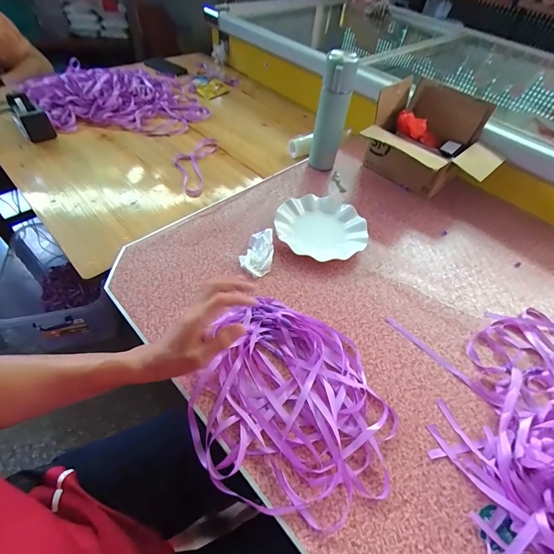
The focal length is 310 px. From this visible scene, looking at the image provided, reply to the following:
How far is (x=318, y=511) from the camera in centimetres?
35.5

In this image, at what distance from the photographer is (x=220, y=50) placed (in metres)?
1.189

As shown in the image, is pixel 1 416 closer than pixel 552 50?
Yes

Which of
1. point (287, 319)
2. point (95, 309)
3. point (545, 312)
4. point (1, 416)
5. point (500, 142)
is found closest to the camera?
point (1, 416)

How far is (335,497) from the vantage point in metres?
0.365

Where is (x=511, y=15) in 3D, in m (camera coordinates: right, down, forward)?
(1.107, -1.235, 1.464)

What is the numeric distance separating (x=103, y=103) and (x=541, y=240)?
1.169 meters

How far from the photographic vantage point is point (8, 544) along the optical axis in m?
0.195

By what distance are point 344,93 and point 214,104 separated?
1.898 feet

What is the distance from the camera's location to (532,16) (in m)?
1.397

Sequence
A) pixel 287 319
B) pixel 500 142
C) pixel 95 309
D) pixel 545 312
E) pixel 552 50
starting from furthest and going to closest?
pixel 552 50, pixel 95 309, pixel 500 142, pixel 545 312, pixel 287 319

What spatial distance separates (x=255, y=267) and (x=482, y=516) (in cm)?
45.7

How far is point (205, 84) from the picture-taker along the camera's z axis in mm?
1093

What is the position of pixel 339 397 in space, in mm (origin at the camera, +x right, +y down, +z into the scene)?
(85, 164, 423)

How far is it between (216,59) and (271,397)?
4.286ft

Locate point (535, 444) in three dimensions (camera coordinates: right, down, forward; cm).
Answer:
(31.3, 20.2, 37.4)

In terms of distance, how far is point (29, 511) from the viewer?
225 mm

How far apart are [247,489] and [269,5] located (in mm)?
1559

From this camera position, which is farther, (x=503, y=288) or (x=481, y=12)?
(x=481, y=12)

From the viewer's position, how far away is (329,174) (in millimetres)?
768

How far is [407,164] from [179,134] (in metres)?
0.640

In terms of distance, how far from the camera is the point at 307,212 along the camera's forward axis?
2.179ft

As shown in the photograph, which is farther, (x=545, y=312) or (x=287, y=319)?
(x=545, y=312)
